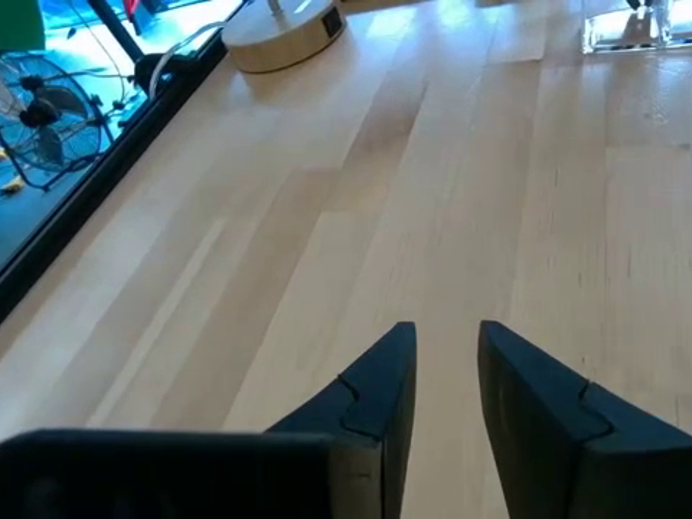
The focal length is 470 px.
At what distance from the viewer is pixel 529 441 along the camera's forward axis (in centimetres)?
7.1

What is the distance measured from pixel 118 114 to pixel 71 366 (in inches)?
127.37

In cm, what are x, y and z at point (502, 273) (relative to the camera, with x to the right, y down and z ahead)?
(8.7, 0.8, 25.3)

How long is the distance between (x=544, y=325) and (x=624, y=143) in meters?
0.144

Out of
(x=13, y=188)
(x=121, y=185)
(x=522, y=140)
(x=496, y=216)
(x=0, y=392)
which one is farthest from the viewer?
(x=13, y=188)

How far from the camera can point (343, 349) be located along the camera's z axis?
26.0 centimetres

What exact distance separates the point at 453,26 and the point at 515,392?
461mm

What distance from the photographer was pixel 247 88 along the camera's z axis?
1.696ft

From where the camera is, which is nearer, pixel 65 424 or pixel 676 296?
pixel 676 296

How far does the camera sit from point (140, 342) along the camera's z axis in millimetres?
324

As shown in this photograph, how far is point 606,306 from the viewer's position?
21.8 centimetres

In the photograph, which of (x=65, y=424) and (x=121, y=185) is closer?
(x=65, y=424)

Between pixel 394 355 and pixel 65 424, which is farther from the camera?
pixel 65 424

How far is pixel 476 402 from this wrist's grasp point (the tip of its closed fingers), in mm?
122

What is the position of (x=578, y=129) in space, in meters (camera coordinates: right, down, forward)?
(0.159, -0.089, 0.303)

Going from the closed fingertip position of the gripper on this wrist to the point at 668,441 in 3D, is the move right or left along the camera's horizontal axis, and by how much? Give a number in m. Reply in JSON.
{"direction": "right", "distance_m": 0.018}

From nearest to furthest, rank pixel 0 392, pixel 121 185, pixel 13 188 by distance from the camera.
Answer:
1. pixel 0 392
2. pixel 121 185
3. pixel 13 188

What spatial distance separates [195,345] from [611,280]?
0.808ft

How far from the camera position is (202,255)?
0.360m

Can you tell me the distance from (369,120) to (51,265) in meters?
0.299

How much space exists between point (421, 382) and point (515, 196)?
0.441 ft

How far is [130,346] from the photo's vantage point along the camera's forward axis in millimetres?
324

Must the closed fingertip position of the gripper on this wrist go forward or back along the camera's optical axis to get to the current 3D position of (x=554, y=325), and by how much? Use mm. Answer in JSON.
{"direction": "forward", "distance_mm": 114}

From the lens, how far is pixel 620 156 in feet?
0.900

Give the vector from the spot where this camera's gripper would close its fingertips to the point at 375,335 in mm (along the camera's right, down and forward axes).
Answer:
(-5, 22, 150)

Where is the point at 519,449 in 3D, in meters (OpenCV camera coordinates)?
(0.029, 0.032, 0.075)

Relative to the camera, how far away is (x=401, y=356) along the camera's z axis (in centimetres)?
8.4
